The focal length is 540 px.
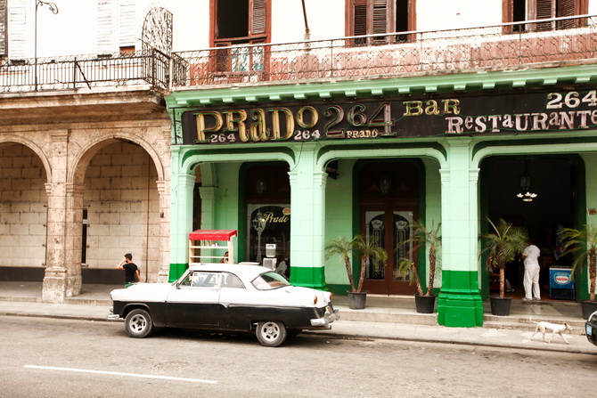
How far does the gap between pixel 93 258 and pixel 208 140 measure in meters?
7.55

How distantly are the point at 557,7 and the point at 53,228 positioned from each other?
48.3 ft

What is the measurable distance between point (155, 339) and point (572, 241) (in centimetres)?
981

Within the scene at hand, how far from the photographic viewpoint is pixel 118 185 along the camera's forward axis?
18734 mm

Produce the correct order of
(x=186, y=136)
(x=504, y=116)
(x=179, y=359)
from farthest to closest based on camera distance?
(x=186, y=136) → (x=504, y=116) → (x=179, y=359)

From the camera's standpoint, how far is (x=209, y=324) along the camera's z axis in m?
10.4

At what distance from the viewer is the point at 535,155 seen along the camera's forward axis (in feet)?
47.4

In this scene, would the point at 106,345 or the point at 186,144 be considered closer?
the point at 106,345

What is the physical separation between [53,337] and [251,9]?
970cm

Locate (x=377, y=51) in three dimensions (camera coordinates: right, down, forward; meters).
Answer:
(1.98, -3.71, 13.51)

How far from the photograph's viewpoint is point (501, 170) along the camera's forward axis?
18625 mm

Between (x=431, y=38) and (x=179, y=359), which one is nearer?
(x=179, y=359)

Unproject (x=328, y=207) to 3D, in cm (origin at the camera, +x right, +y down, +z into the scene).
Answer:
(90, 24, 1622)

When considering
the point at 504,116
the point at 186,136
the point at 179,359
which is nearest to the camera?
the point at 179,359

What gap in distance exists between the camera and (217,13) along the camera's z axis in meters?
15.2

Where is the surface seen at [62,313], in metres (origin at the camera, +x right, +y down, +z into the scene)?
(-6.00, 2.93, 13.71)

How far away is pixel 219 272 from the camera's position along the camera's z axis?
1064 cm

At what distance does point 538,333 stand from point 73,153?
13206 mm

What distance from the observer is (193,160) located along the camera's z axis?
14734 millimetres

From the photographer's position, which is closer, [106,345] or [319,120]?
[106,345]

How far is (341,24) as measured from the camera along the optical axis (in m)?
14.1

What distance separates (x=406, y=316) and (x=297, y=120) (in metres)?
5.52

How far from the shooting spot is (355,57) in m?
13.6
